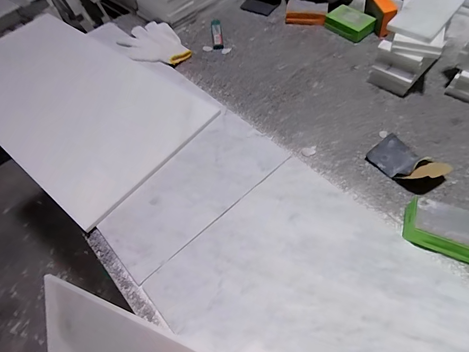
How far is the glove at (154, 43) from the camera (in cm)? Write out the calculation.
Edges: (116, 43), (181, 43)
Real size ≈ 14.9 cm
Size in pixels = 181 − 116 = 65 px
Focal length ≈ 300 px
Depth = focal length × real size / size in pixels = 300 × 14.9 / 65 = 68.8 cm
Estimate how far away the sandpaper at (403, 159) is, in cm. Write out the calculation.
Edges: (380, 141), (444, 176)
Real size ≈ 11.4 cm
Size in pixels = √((444 − 380)² + (176 − 141)²) = 73 px
Depth = focal length × real size / size in pixels = 300 × 11.4 / 73 = 46.8 cm
